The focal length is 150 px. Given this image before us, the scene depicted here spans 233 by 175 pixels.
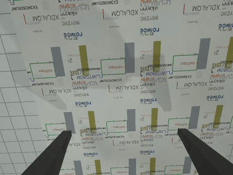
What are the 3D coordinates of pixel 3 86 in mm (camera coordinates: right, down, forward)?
(-113, -1, 155)

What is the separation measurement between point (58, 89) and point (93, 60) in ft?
0.15

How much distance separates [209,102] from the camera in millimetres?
159

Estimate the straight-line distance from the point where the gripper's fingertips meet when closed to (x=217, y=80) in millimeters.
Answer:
103

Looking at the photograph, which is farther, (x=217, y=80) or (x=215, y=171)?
(x=217, y=80)

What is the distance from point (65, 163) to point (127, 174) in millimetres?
79

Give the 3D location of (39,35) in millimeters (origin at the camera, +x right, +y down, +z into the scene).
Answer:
(-68, -46, 137)

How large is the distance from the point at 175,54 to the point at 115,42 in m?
0.06

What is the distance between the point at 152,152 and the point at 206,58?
0.387 feet

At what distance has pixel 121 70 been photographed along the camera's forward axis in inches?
5.81

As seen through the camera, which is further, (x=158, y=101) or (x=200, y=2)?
(x=158, y=101)

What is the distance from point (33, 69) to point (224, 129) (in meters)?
0.21

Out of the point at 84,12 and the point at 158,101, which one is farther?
the point at 158,101

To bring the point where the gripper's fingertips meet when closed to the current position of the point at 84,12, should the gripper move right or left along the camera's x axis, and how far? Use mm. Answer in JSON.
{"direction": "left", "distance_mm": 35}

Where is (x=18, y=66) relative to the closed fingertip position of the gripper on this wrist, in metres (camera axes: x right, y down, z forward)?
(-0.101, -0.061, 0.002)

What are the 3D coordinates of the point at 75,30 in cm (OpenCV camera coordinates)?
(-3.6, -5.0, 13.5)

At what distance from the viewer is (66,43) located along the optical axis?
0.14 metres

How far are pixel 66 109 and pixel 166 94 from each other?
0.346 feet

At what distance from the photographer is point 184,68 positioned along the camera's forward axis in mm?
146

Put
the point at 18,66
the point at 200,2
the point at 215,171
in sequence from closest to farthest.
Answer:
the point at 215,171 → the point at 200,2 → the point at 18,66

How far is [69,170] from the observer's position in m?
0.19

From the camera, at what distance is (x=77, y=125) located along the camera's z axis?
0.559 feet

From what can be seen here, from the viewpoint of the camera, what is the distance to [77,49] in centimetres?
14.1

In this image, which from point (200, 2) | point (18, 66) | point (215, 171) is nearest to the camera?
point (215, 171)

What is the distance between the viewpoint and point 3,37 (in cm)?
13.8

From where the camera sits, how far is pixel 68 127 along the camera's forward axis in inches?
6.74
